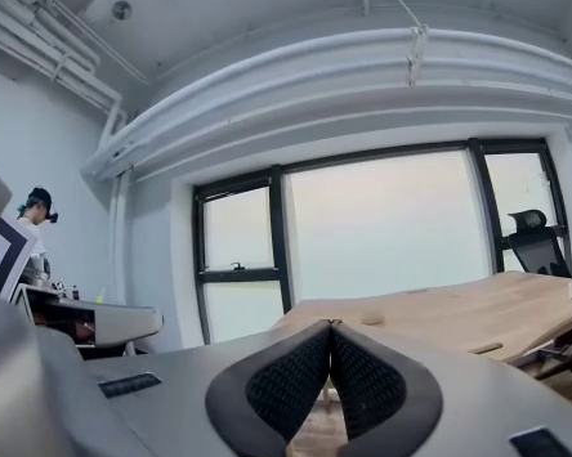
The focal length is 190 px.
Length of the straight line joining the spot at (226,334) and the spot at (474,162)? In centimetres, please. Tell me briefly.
The distance is about 259.3 centimetres.
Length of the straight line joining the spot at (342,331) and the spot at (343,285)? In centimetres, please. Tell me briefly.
The distance is about 140.5 centimetres.
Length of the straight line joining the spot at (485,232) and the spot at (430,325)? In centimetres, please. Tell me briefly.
The distance is about 117.0 centimetres.
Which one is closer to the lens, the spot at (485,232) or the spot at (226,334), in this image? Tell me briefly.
The spot at (485,232) is closer to the camera.
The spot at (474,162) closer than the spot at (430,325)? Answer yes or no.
no
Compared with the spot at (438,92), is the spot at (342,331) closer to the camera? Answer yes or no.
yes
